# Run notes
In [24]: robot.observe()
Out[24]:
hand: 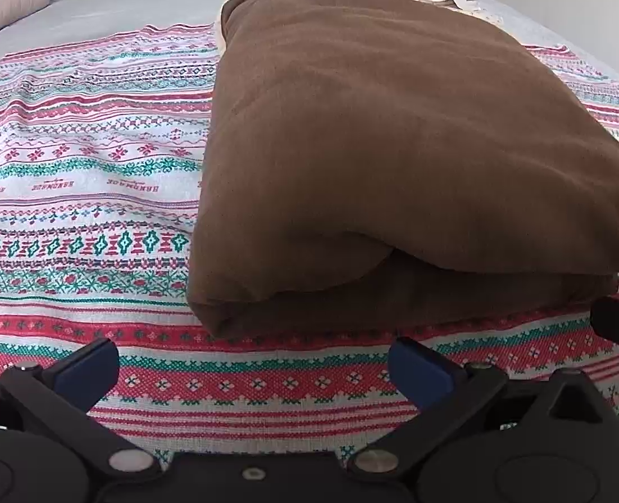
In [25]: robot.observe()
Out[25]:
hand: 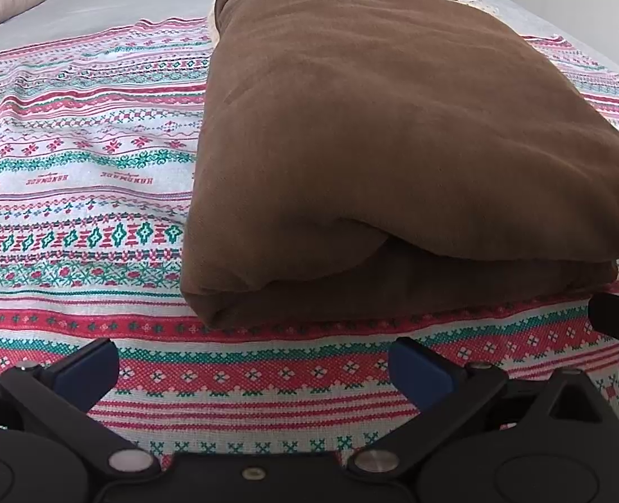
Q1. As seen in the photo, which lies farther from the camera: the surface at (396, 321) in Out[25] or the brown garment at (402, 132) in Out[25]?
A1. That would be the surface at (396, 321) in Out[25].

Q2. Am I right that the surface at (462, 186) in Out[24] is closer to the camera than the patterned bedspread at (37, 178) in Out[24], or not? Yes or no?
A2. yes

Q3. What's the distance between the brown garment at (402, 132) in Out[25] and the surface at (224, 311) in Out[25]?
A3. Around 4.3 in.

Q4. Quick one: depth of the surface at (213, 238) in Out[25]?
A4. The depth is 6.4 in.

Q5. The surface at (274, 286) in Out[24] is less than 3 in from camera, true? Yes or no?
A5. no

